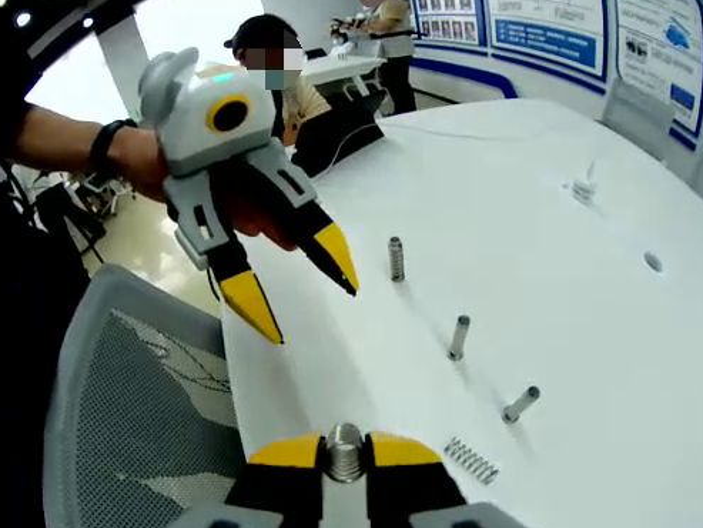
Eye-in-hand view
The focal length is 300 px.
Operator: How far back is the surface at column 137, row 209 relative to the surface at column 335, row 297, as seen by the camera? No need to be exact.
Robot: approximately 95 inches
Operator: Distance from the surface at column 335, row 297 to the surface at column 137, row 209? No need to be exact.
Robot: approximately 137 inches
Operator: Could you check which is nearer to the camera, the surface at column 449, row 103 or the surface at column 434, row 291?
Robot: the surface at column 434, row 291
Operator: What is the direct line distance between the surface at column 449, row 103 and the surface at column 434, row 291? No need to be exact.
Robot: approximately 136 inches
